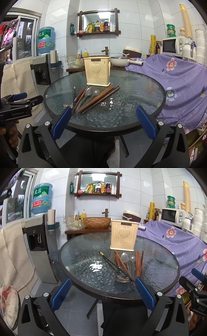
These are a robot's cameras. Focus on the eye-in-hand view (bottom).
Prompt: depth check: the surface at column 88, row 195 beyond the basin at pixel column 97, row 222?
Response: Yep

Prompt: Which is closer to where the photo was taken from, the surface at column 117, row 222 or the surface at column 54, row 243? Reply in plain English.
Response: The surface at column 117, row 222 sits closer.

Prompt: Camera distance of the cream perforated utensil holder at pixel column 123, row 236 (cm)? Reply in plain English.
Response: I'd say 38.8 cm.

Prompt: Identify the one closer to the camera: the surface at column 116, row 300 or the surface at column 130, row 198. Reply in plain English.
Response: The surface at column 116, row 300, I think.

